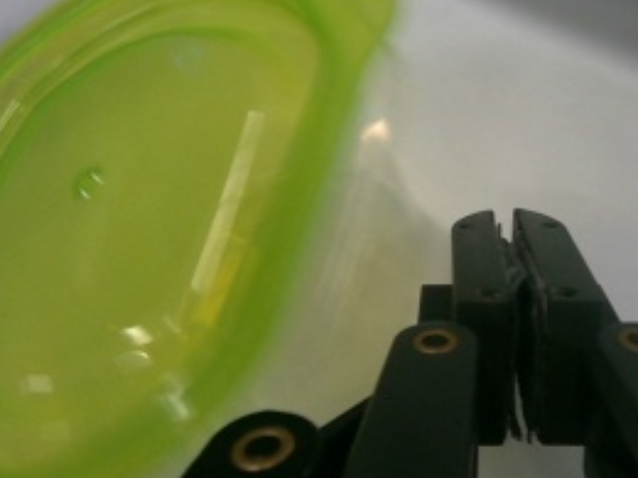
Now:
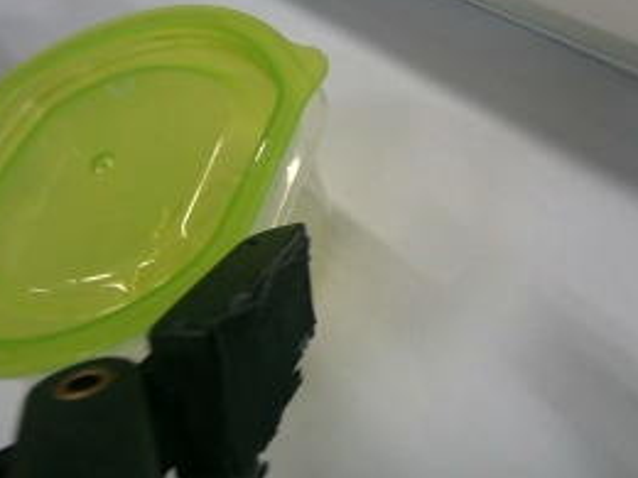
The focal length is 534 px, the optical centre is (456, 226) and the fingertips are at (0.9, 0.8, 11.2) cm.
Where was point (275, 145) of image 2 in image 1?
[323, 128]
